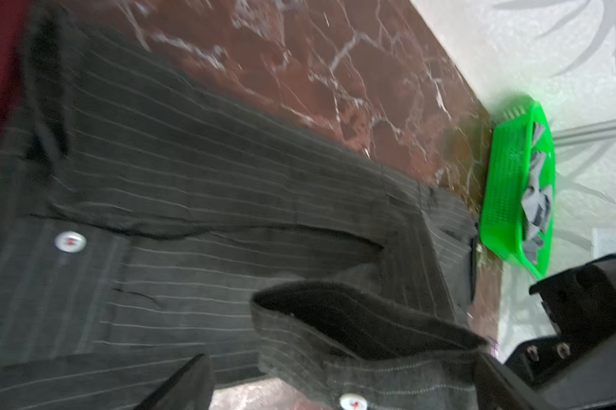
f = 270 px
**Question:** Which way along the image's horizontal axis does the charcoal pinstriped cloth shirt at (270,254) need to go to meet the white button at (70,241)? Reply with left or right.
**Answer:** Left.

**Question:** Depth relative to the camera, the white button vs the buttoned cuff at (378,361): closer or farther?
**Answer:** Farther.

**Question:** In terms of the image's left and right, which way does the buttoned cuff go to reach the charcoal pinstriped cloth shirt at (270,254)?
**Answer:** Left.

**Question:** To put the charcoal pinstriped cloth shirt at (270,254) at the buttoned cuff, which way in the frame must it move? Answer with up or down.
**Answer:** Down.

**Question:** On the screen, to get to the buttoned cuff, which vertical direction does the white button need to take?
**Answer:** Down.

